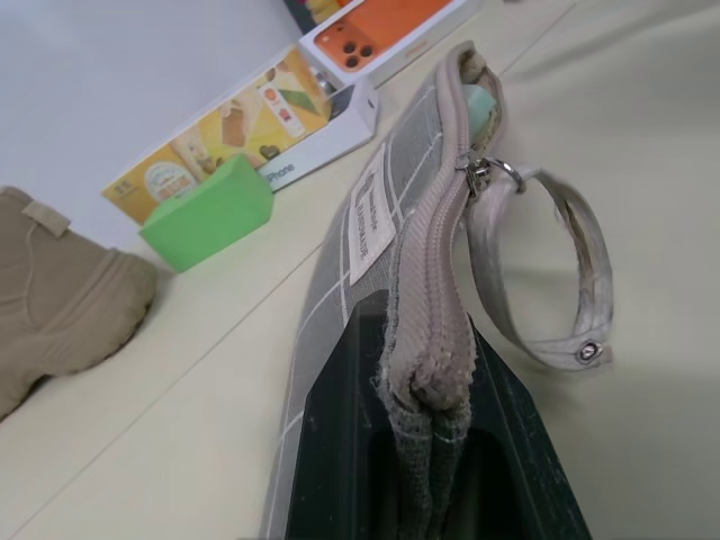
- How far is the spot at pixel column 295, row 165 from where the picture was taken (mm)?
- around 393 millimeters
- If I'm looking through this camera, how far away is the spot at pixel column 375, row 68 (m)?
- around 0.459 meters
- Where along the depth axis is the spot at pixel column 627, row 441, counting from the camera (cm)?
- around 9.9 centimeters
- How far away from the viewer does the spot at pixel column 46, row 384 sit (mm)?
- around 372 millimeters
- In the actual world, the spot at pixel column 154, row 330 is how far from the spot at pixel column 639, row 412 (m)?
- around 0.317 meters
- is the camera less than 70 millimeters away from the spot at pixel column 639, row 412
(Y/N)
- N
